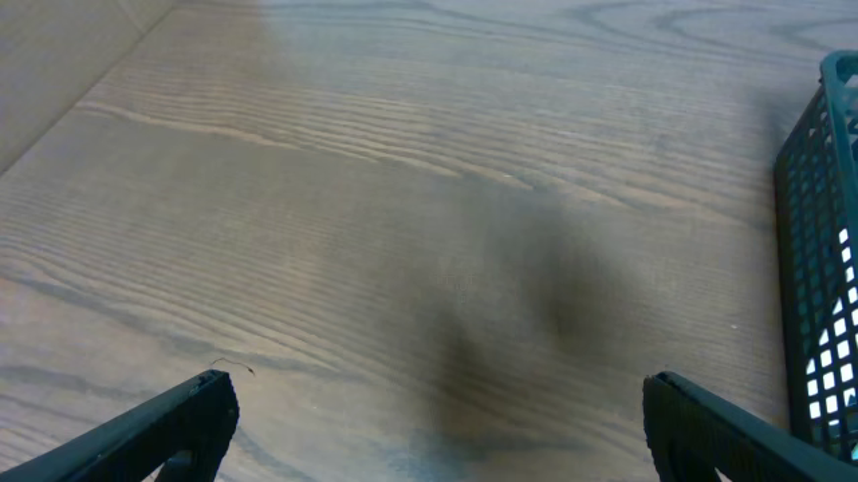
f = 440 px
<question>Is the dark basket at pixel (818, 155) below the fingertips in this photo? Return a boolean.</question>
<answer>false</answer>
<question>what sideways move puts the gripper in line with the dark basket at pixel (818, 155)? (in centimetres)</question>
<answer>right: 25.2 centimetres</answer>
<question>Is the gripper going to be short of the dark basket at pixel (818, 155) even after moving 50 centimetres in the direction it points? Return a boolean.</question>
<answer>false</answer>
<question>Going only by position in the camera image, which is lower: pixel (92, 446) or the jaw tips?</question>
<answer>pixel (92, 446)</answer>
